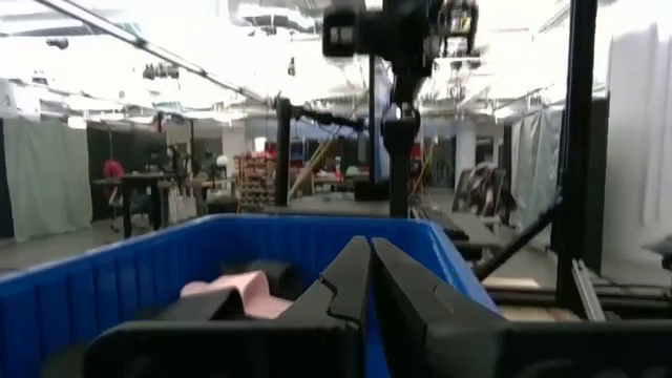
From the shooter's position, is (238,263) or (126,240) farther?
(238,263)

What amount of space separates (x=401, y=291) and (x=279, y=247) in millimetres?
626

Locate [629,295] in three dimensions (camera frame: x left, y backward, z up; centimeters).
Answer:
(-61.7, -71.5, -22.0)

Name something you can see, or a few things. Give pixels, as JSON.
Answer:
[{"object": "pink slide", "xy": [239, 289]}]

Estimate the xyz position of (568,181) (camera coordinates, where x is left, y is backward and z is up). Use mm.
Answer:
(-487, -716, 24)

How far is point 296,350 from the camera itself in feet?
0.12

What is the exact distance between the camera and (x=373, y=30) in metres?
0.38

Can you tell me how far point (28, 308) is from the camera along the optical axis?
31.0cm

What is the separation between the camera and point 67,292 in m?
0.35

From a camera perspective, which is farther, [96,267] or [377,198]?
[377,198]

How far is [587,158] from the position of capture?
0.70 m

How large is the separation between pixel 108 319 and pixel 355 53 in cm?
43.7

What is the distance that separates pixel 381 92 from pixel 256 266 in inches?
30.09

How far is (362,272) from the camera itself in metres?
0.08

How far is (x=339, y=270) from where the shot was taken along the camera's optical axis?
0.264 ft

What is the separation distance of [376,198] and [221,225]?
82.3cm

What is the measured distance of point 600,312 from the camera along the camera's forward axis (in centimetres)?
65.0
